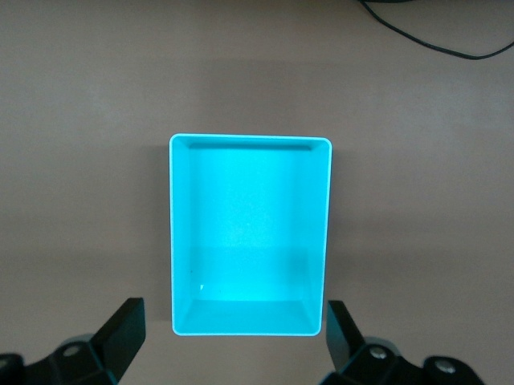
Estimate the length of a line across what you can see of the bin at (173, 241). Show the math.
Real size ≈ 24.1 cm
Edges: (170, 234), (327, 235)
Size in pixels = √((327 − 170)² + (235 − 234)²) = 157 px
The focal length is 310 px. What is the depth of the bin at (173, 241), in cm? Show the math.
Distance from the camera = focal length × real size / size in pixels = 310 × 24.1 / 157 = 47.6 cm
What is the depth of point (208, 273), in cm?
57.6
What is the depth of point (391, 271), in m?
0.588
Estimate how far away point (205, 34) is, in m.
0.531
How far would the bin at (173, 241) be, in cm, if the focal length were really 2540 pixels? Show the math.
Distance from the camera = focal length × real size / size in pixels = 2540 × 24.1 / 157 = 389.9 cm
